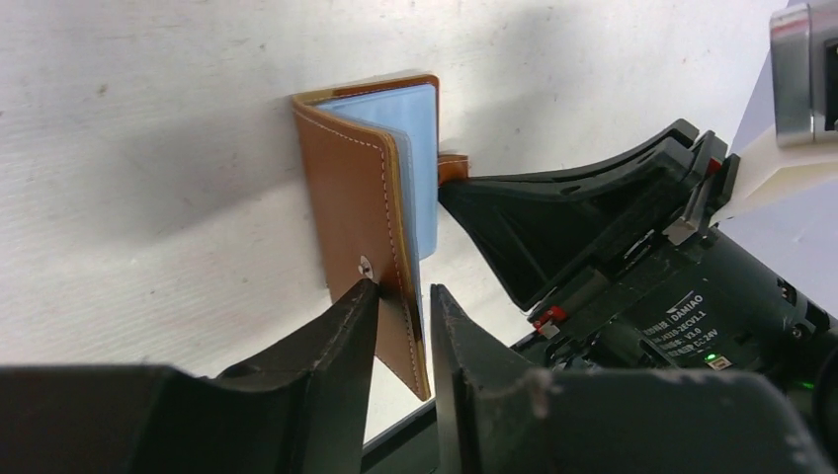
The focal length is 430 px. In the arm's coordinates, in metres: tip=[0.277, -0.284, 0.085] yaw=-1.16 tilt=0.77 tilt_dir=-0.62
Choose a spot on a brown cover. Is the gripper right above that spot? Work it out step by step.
Brown cover: at (350, 153)
Going straight down, the gripper lands at: (401, 290)
Gap right in the picture ≈ -0.003 m
Gap up in the picture ≈ 0.044 m
Picture right, in the arm's axes = (cos(yaw), sin(yaw)) = (cos(-1.16), sin(-1.16)) = (0.399, -0.917)
Picture up, in the arm's axes = (-sin(yaw), cos(yaw)) = (0.917, 0.399)
Move = gap right × picture right + gap up × picture up = -0.003 × (0.399, -0.917) + 0.044 × (0.917, 0.399) = (0.039, 0.020) m
Goal = tip + move = (0.277, -0.284) + (0.039, 0.020) = (0.316, -0.264) m
Distance to move = √(0.039² + 0.020²) = 0.044 m
Lined up (within 0.02 m)? 0.044 ≥ 0.02, so no
